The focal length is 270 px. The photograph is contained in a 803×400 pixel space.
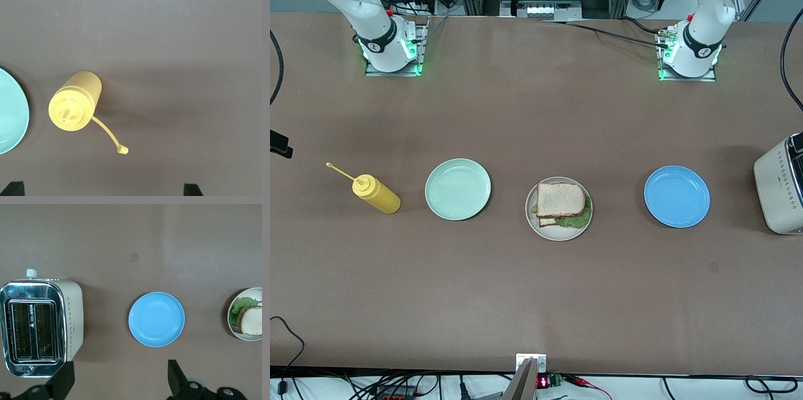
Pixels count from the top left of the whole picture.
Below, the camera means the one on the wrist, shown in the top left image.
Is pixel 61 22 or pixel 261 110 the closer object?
pixel 61 22

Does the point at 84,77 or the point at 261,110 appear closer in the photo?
the point at 84,77

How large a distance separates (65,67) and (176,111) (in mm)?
239

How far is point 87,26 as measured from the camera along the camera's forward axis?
510 millimetres

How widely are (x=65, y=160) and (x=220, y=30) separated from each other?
41.4cm

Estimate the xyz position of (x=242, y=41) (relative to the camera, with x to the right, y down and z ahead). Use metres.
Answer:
(0.213, -0.108, 0.516)

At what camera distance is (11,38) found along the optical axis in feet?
1.694

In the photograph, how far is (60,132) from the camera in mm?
566

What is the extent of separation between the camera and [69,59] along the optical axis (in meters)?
0.527

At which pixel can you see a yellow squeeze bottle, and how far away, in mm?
(74,105), 373 mm

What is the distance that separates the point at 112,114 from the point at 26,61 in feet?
0.660

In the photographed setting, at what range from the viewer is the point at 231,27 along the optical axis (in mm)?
509

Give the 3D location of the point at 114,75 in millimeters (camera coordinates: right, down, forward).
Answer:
(-33, -44, 534)

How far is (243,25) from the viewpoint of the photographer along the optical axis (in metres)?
0.508

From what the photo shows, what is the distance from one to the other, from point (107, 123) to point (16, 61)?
0.725ft

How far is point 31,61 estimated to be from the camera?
52.8 centimetres

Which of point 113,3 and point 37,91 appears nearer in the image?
point 113,3

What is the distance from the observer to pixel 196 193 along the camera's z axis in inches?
5.30
